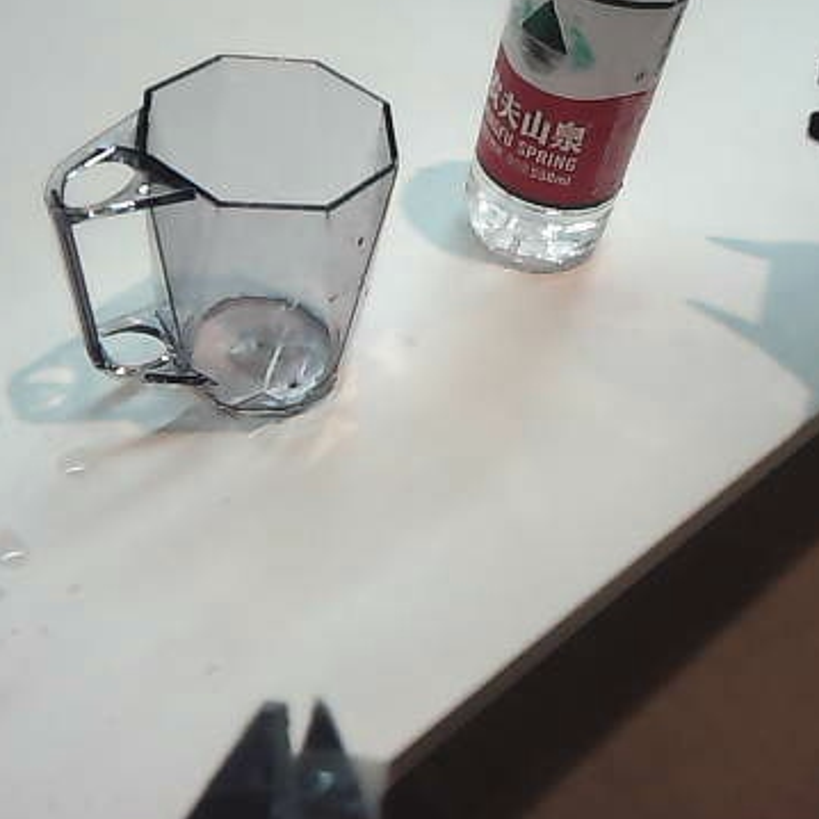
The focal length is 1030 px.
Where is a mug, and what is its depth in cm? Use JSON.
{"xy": [256, 158], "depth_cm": 35.4}
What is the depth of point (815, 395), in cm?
40.9
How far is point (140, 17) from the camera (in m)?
0.54
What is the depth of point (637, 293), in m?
0.44
